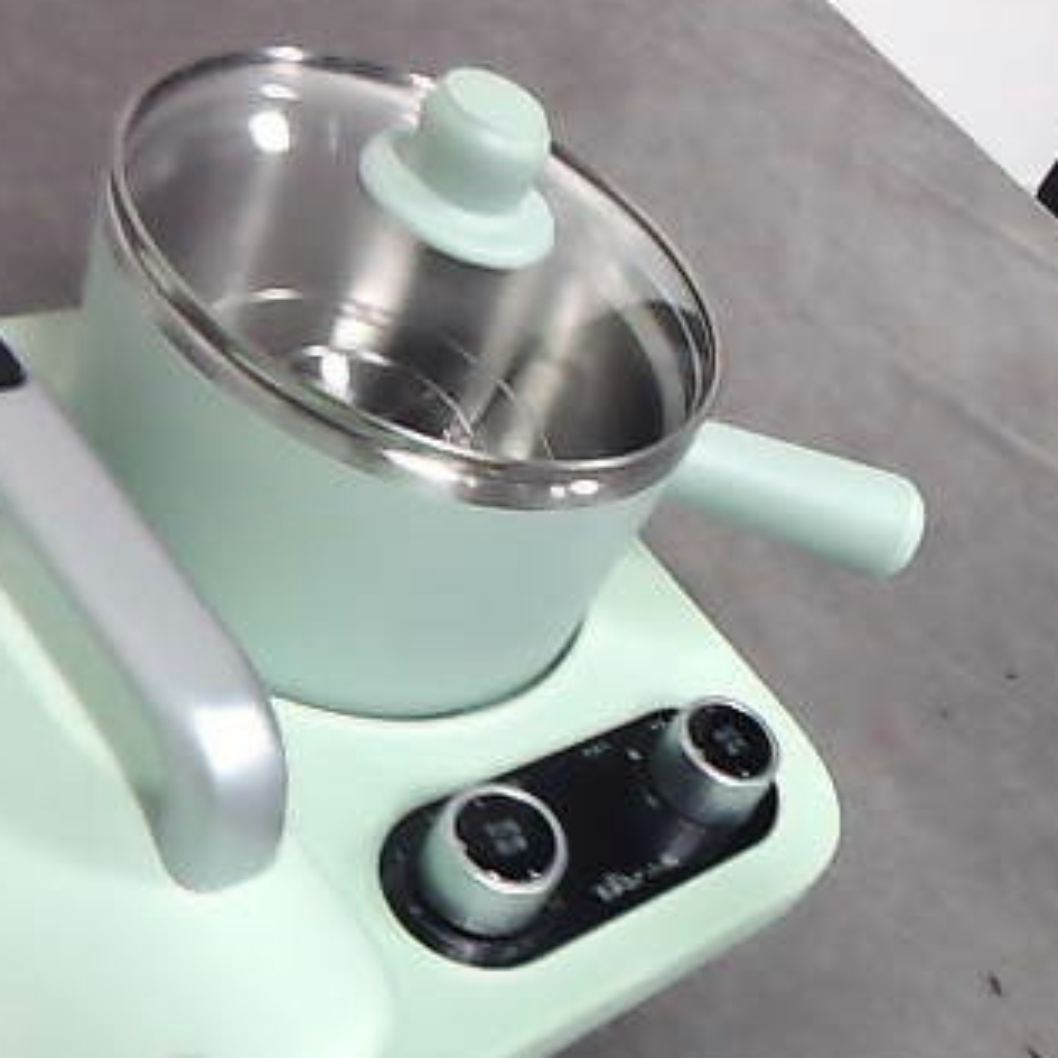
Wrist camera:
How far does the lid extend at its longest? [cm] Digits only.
15.4
